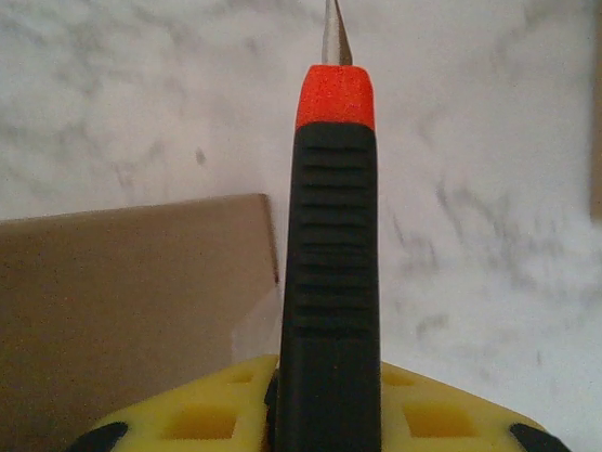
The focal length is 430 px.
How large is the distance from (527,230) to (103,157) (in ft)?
0.639

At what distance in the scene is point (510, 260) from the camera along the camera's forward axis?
7.06 inches

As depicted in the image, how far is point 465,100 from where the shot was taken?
17.4cm

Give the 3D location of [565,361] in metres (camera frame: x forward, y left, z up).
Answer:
(0.180, -0.115, -0.059)

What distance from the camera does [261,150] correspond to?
0.627 feet

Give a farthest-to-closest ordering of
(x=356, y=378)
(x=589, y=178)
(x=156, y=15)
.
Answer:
(x=156, y=15), (x=589, y=178), (x=356, y=378)

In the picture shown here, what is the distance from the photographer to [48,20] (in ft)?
0.657

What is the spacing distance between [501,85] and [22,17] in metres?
0.220

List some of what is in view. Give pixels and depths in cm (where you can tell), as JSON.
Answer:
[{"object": "utility knife", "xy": [329, 289], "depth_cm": 6.5}, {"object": "exposed blade", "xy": [335, 24]}]

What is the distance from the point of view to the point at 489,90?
0.565 feet

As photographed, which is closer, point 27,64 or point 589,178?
point 589,178

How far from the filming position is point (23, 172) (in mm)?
212

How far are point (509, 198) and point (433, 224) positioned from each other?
0.109 feet

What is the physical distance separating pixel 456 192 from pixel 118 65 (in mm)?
163

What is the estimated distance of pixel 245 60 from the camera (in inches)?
7.38

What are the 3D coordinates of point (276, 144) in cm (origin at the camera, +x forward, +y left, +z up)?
(19.0, 1.1, 3.6)

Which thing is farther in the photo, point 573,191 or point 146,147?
point 146,147

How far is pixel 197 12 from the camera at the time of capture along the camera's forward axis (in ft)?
0.618
